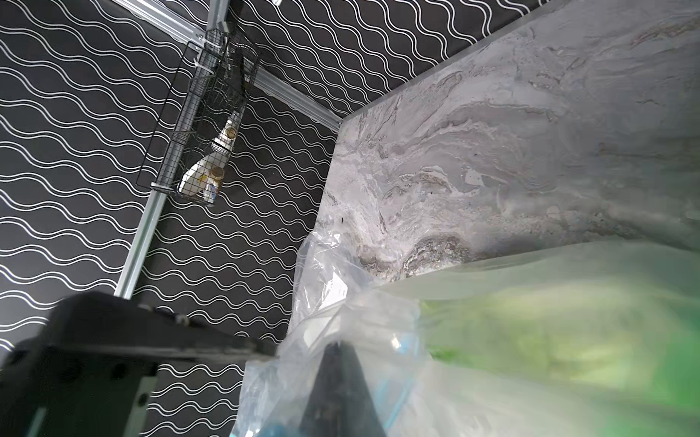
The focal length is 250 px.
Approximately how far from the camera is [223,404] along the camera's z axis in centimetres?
67.6

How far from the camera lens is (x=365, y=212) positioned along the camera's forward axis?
563 millimetres

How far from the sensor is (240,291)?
27.60 inches

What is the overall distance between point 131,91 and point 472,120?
2.361ft

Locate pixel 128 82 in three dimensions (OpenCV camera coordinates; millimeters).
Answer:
(-504, -289, 557)

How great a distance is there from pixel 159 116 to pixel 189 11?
0.239 m

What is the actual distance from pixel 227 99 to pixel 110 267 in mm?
447

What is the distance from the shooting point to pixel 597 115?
0.280 m

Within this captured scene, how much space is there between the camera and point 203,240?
648 millimetres

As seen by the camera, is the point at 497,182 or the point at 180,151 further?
the point at 180,151

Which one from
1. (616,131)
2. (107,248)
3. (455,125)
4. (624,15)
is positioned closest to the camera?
(616,131)

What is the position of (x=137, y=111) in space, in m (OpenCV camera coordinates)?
(-0.490, -0.230, 0.565)

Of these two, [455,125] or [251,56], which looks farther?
[251,56]

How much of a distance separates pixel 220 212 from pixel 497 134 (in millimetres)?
642

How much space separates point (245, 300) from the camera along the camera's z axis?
709 mm

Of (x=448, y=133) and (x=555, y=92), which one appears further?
(x=448, y=133)

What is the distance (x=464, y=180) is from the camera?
0.388 m

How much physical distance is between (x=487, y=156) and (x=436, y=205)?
0.322 ft

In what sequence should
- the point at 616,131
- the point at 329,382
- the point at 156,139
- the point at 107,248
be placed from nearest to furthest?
the point at 329,382 < the point at 616,131 < the point at 107,248 < the point at 156,139

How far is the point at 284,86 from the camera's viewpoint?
736 mm

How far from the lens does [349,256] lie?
0.567 meters

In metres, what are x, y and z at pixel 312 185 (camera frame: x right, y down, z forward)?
(-0.123, -0.100, 0.822)

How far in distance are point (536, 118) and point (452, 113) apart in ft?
0.459
